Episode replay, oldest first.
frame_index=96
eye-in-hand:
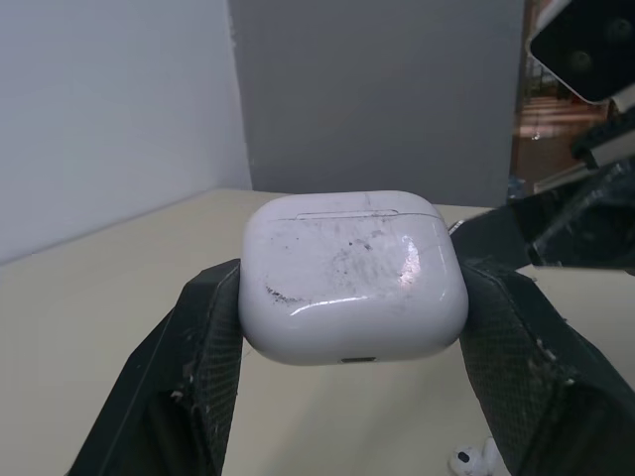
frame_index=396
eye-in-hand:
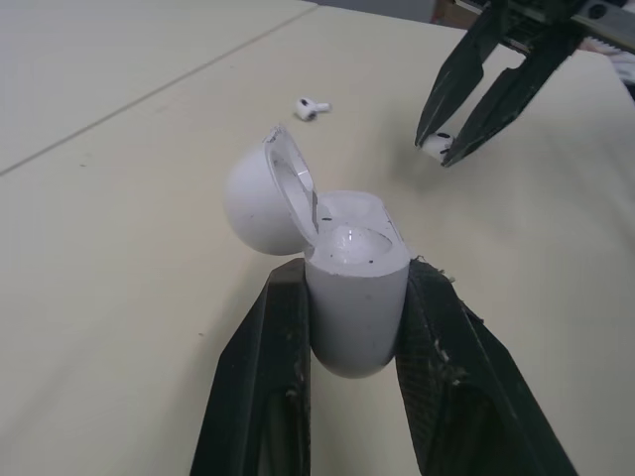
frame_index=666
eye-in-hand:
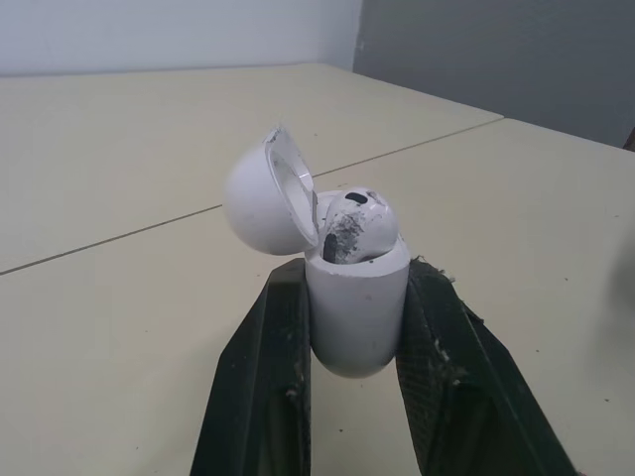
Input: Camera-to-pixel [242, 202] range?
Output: 6.8 cm
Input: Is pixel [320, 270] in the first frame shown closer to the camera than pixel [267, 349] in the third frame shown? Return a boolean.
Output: false
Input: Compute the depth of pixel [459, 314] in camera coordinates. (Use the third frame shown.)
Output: 6.8 cm
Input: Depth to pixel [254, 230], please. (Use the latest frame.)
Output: 6.9 cm
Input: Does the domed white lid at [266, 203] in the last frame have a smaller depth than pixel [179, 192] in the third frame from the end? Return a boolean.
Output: true
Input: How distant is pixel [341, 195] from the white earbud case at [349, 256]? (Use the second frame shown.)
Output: 2.3 cm
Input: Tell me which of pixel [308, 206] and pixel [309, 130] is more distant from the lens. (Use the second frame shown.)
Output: pixel [309, 130]
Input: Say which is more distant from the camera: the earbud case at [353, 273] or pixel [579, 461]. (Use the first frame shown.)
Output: the earbud case at [353, 273]
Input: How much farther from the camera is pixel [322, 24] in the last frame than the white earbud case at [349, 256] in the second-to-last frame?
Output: 72.7 cm
